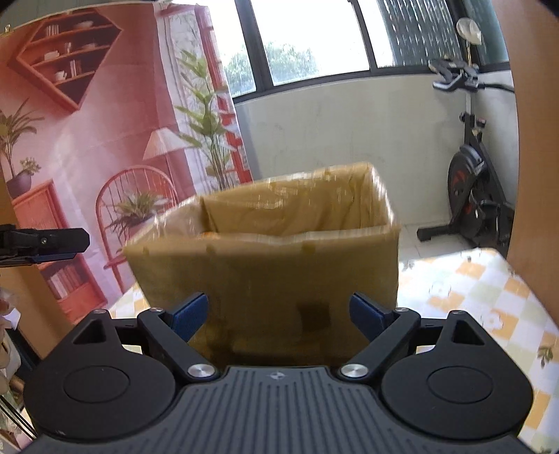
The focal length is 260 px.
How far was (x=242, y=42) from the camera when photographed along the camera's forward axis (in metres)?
1.478

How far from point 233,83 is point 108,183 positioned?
1181 mm

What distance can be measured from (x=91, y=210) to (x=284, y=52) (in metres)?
1.510

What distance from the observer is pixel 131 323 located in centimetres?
7.9

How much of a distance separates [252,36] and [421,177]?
1.493 metres

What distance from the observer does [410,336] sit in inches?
2.80

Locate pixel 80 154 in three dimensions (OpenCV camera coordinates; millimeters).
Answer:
(-802, -307, 806)

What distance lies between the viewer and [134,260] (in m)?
0.271

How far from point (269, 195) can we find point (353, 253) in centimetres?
23.5

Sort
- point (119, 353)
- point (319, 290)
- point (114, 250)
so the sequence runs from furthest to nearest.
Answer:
point (114, 250) → point (319, 290) → point (119, 353)

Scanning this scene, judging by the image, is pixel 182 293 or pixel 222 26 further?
pixel 222 26

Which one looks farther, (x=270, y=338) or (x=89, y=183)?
(x=89, y=183)

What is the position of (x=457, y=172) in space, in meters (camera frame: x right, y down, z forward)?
(1.025, -0.326, 1.201)

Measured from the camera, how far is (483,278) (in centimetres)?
37.2

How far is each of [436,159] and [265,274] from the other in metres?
1.639

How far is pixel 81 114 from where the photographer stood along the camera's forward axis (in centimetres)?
76.9

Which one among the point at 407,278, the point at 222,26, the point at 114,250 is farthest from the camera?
the point at 222,26

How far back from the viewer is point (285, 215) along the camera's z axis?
41.1 cm

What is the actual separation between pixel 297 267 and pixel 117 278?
1075 mm

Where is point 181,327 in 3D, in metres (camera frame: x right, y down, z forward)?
(-0.040, 0.040, 0.097)

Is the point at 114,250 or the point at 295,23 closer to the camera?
the point at 114,250

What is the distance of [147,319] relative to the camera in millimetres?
79

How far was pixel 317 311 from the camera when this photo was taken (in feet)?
0.747
